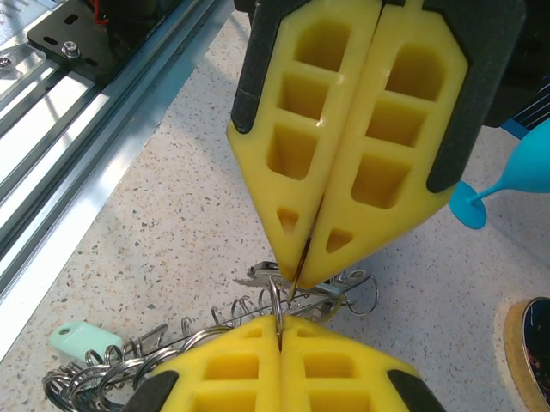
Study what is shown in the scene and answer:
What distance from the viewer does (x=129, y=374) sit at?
213 millimetres

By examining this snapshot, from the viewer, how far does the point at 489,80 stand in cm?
6.5

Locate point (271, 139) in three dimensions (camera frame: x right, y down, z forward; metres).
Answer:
(-0.001, -0.016, 0.075)

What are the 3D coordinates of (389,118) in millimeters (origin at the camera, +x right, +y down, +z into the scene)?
(24, -20, 72)

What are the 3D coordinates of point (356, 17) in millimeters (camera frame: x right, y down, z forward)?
(17, -40, 69)

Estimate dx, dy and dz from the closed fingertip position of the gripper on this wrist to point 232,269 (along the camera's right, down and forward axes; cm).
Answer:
(-3.7, 1.4, 18.2)

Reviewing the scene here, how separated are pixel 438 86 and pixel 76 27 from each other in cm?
34.6

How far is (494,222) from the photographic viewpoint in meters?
0.468

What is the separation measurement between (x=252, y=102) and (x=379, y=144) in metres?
0.029

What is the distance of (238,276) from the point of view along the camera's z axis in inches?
10.78

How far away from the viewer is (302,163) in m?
0.081

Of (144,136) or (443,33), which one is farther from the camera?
(144,136)

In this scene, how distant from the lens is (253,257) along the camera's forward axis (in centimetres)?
28.7

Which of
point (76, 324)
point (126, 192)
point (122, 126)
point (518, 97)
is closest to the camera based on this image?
point (518, 97)

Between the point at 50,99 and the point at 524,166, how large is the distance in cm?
46.6

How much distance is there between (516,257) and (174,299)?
450 millimetres

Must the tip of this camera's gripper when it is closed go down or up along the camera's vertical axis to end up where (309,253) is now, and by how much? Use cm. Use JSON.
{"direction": "up", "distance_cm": 2.5}

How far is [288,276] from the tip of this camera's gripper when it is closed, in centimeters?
2.4

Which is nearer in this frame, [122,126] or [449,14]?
[449,14]

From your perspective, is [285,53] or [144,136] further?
[144,136]

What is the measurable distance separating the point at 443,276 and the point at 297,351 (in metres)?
0.358

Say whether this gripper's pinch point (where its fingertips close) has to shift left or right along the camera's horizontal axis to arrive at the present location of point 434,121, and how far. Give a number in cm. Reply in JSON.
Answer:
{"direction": "right", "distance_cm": 3.1}

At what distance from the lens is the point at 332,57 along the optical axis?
77 millimetres

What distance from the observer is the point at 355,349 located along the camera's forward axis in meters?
0.071

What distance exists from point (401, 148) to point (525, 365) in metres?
0.398

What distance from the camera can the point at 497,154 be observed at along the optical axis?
0.561 metres

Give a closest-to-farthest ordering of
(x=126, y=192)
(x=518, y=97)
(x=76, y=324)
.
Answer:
1. (x=518, y=97)
2. (x=76, y=324)
3. (x=126, y=192)
